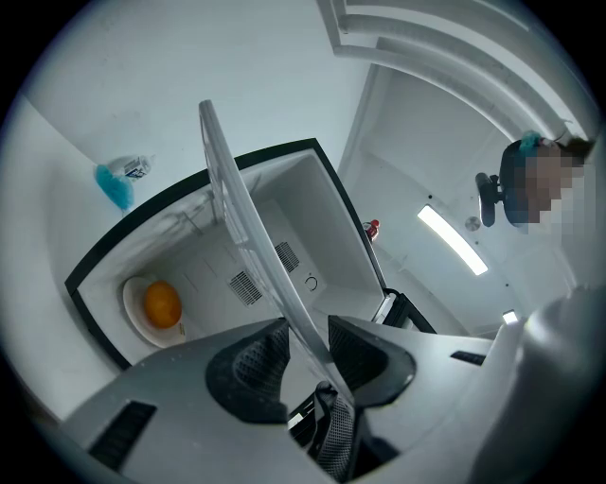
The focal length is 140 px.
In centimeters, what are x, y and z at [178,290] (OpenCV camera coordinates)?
(-29.1, 10.7, 25.7)

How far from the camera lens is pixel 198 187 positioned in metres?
0.137

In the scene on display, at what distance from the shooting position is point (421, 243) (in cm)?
199.7

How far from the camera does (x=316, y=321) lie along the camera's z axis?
0.341 meters

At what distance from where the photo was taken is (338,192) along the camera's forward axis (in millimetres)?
252

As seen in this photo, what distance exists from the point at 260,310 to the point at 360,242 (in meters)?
0.308

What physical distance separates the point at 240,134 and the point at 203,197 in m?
0.629

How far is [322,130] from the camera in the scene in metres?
0.921

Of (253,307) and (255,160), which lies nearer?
(255,160)

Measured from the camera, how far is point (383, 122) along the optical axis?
4.461ft

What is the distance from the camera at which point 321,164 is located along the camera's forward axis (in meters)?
0.237

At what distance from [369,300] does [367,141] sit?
2.197m

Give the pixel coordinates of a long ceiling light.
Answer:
(453, 242)

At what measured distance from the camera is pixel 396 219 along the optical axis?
2142 millimetres

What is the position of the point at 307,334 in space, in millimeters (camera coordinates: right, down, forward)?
(2, 62, 88)

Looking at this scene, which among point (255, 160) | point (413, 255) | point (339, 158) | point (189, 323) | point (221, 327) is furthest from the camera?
point (413, 255)

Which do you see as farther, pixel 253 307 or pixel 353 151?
pixel 353 151

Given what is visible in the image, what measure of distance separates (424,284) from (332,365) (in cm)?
332.9
